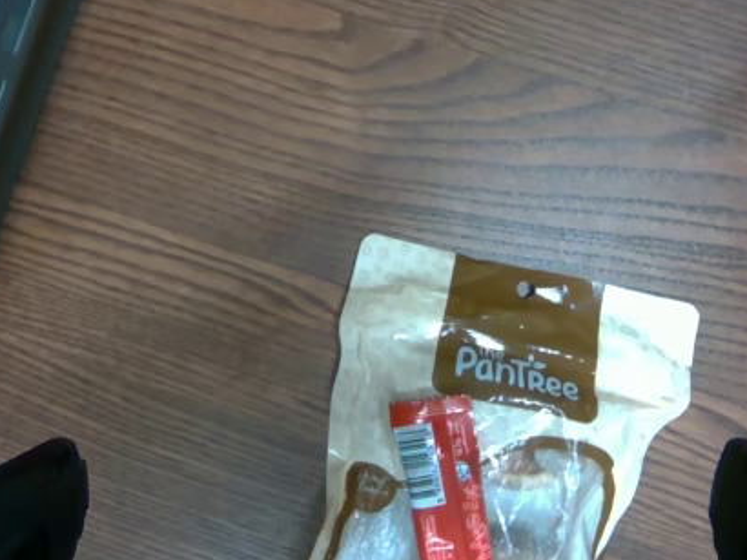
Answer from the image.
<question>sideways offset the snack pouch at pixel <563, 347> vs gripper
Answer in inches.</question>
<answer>right: 3.0</answer>
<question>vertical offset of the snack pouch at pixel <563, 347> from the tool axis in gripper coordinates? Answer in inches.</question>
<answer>down: 2.9</answer>
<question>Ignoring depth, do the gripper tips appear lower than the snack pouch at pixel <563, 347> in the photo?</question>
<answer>yes</answer>
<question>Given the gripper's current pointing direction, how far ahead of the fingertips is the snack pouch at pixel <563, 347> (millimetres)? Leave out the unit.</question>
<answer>145</answer>
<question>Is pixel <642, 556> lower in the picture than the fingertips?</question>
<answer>yes</answer>
